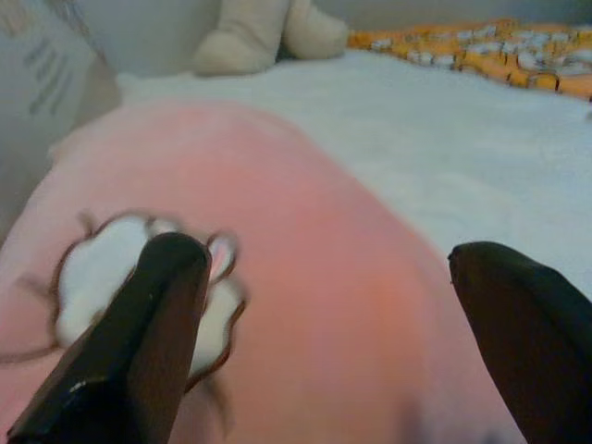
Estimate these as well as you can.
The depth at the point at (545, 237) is 38.5 cm.
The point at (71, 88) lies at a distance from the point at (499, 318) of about 77.5 cm.
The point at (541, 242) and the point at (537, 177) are 15.2 cm apart.
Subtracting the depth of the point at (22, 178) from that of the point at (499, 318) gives -25.3 cm.
